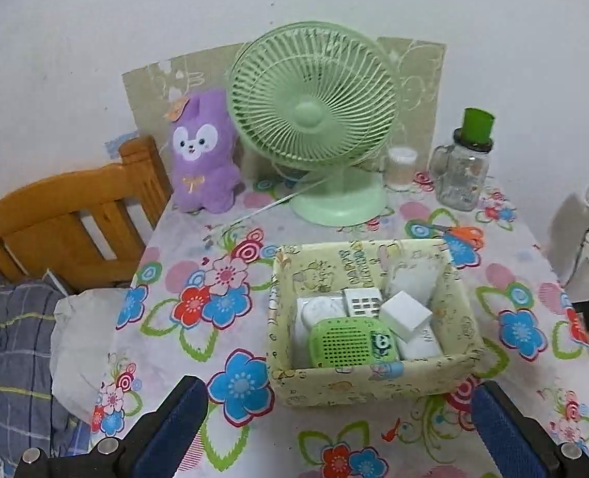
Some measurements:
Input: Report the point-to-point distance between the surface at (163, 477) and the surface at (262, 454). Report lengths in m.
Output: ~0.262 metres
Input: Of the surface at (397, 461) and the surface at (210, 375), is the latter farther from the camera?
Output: Yes
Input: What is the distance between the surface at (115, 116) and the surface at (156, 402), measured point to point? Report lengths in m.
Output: ~0.551 metres
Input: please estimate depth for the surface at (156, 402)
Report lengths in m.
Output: ~0.329 metres
